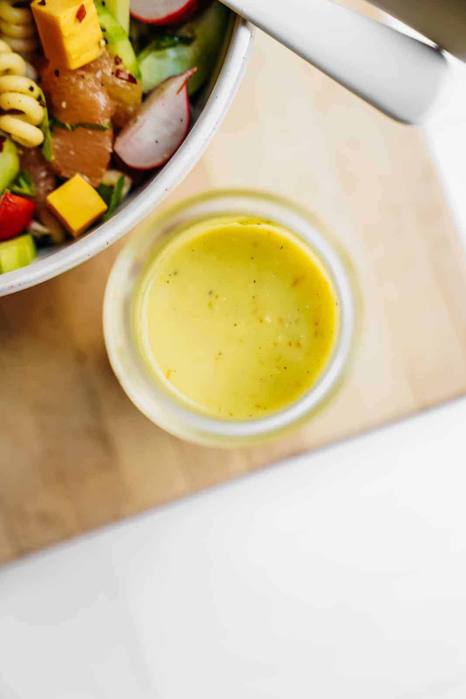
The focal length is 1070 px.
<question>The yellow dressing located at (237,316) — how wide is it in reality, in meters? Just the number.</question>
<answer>0.061</answer>
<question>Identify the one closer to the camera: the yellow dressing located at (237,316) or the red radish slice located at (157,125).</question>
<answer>red radish slice</answer>
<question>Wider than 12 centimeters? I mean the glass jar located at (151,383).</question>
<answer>no</answer>
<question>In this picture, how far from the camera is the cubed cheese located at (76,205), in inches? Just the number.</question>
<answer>11.1</answer>
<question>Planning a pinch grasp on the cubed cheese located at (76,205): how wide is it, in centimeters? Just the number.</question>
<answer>1.3</answer>
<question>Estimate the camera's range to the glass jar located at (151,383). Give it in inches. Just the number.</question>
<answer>12.8</answer>
